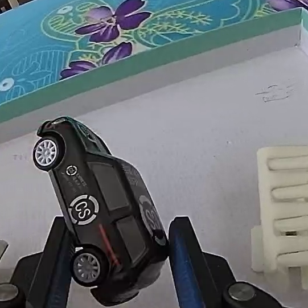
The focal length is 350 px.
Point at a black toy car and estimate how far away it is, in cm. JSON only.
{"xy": [108, 219], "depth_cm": 11.0}
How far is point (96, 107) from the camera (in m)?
0.23
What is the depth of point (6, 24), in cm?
34.8
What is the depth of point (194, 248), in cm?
9.5
